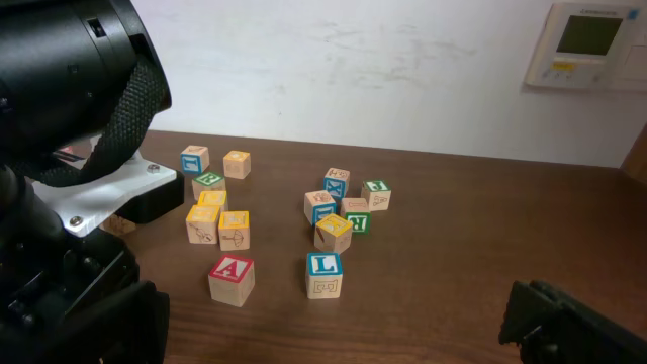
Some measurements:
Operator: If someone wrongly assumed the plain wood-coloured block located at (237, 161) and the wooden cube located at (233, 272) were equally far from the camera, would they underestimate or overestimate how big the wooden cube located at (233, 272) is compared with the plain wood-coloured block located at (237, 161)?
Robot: overestimate
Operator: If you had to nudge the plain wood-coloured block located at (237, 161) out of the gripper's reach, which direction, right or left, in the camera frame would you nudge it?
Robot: left
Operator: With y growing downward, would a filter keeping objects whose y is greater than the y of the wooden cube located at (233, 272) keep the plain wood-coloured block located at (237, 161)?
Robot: no
